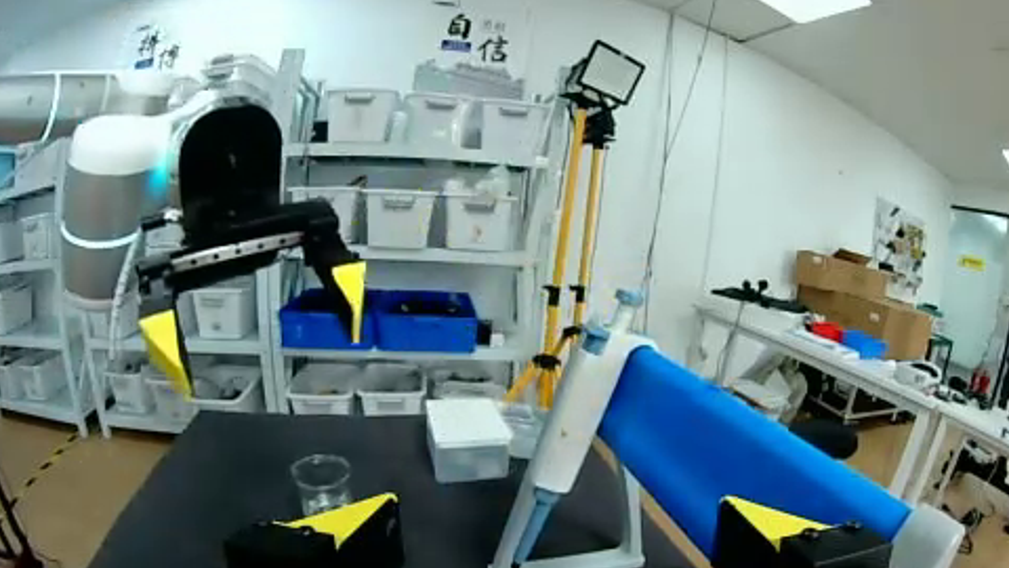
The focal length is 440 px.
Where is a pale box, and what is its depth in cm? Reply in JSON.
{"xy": [471, 434], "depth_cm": 57.2}
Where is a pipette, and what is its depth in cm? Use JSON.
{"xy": [564, 411], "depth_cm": 28.6}
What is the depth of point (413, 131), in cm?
159.9
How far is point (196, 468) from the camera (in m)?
0.450
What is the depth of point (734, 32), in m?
2.291
